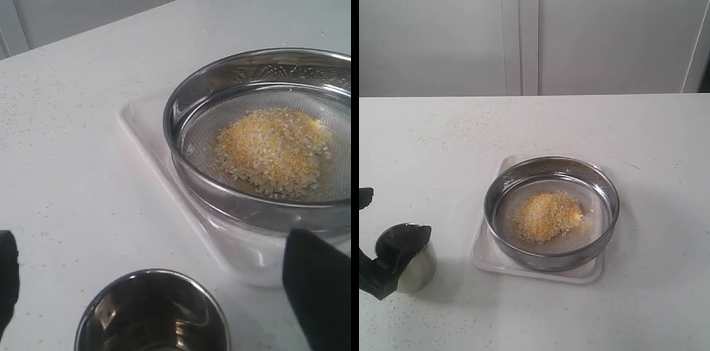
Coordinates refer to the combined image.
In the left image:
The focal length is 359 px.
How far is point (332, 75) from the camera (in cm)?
36.3
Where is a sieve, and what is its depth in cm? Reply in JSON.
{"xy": [264, 208], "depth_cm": 25.1}
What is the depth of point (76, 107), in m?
0.441
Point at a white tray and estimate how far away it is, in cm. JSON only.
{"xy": [155, 139], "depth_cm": 37.4}
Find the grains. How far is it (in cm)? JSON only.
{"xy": [271, 150], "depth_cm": 32.0}
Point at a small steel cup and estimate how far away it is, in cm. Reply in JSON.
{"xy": [152, 314], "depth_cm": 19.8}
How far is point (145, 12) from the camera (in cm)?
65.2
